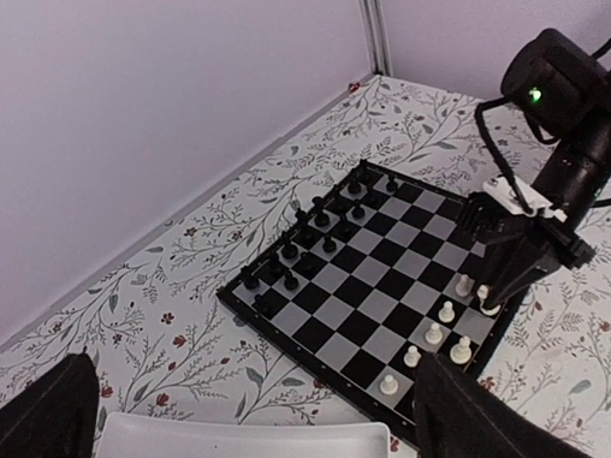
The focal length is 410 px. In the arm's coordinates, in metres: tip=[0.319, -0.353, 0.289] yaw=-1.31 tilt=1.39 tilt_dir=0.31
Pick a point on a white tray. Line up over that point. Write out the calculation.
White tray: at (135, 440)
Going straight down, the gripper lands: below the picture
Offset right in the picture: about -0.200 m
Offset up in the picture: about 0.072 m
Picture right, in the arm's axes = (cos(yaw), sin(yaw)) = (cos(-1.31), sin(-1.31)) = (0.258, -0.966)
Picture up, in the arm's axes = (-sin(yaw), cos(yaw)) = (0.966, 0.258)
Move = offset right * picture right + offset up * picture up = -0.200 * (0.258, -0.966) + 0.072 * (0.966, 0.258) = (0.018, 0.212) m
Goal = tip + move = (0.319, -0.353) + (0.018, 0.212) = (0.337, -0.141) m
Length of the move = sqrt(0.018^2 + 0.212^2) = 0.213 m
Already lined up (within 0.02 m)? 0.213 >= 0.02, so no
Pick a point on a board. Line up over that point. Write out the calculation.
Board: at (366, 302)
Going straight down, the gripper lands: below the picture
Offset right in the picture: about 0.047 m
Offset up in the picture: about 0.195 m
Picture right, in the arm's axes = (cos(yaw), sin(yaw)) = (cos(-1.31), sin(-1.31)) = (0.258, -0.966)
Picture up, in the arm's axes = (-sin(yaw), cos(yaw)) = (0.966, 0.258)
Move = offset right * picture right + offset up * picture up = 0.047 * (0.258, -0.966) + 0.195 * (0.966, 0.258) = (0.200, 0.005) m
Goal = tip + move = (0.319, -0.353) + (0.200, 0.005) = (0.519, -0.348) m
Length of the move = sqrt(0.200^2 + 0.005^2) = 0.200 m
Already lined up (within 0.02 m)? 0.200 >= 0.02, so no
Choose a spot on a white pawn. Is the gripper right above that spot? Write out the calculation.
White pawn: at (462, 350)
Going straight down, the gripper lands: below the picture
Offset right in the picture: about 0.123 m
Offset up in the picture: about 0.112 m
Picture right, in the arm's axes = (cos(yaw), sin(yaw)) = (cos(-1.31), sin(-1.31)) = (0.258, -0.966)
Picture up, in the arm's axes = (-sin(yaw), cos(yaw)) = (0.966, 0.258)
Move = offset right * picture right + offset up * picture up = 0.123 * (0.258, -0.966) + 0.112 * (0.966, 0.258) = (0.140, -0.090) m
Goal = tip + move = (0.319, -0.353) + (0.140, -0.090) = (0.459, -0.443) m
Length of the move = sqrt(0.140^2 + (-0.090)^2) = 0.166 m
Lined up (within 0.02 m)? 0.166 >= 0.02, so no
